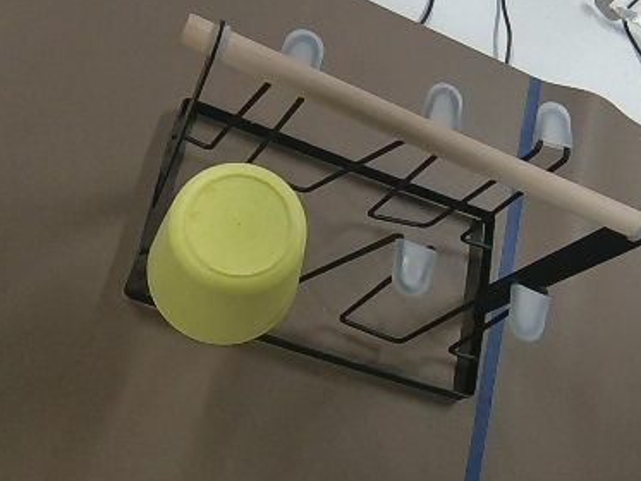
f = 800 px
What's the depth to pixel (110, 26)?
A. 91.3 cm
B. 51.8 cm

B

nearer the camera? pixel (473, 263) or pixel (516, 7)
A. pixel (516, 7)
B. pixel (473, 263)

B

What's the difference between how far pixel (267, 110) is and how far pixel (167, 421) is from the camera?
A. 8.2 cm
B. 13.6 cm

A

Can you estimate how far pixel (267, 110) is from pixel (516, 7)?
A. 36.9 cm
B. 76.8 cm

A

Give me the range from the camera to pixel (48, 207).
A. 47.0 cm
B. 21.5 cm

A

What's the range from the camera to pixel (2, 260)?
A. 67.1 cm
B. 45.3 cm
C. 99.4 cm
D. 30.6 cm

B

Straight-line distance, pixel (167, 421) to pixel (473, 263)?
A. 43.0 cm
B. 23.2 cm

B

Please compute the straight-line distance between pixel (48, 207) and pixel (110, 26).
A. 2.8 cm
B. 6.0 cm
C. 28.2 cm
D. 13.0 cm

D

